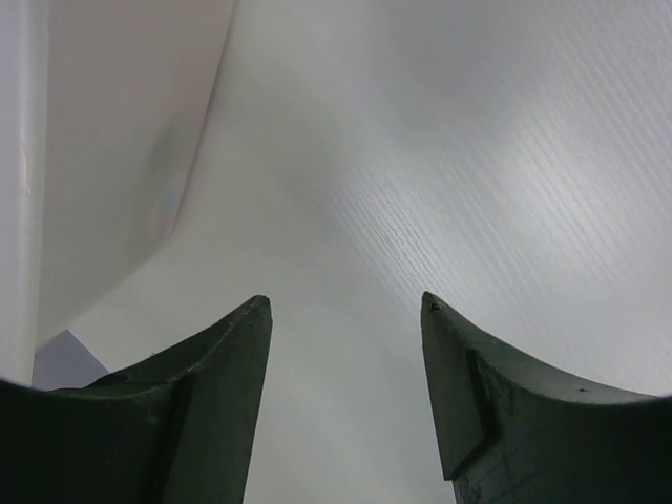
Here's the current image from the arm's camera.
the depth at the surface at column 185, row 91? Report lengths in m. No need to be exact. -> Approximately 0.20 m.
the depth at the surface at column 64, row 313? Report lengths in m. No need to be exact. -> Approximately 0.19 m.
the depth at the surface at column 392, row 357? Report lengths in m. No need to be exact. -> Approximately 0.28 m.
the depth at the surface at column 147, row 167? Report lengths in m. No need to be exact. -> Approximately 0.20 m.
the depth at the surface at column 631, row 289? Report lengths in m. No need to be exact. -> Approximately 0.22 m.
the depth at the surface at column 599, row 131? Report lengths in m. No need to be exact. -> Approximately 0.19 m.
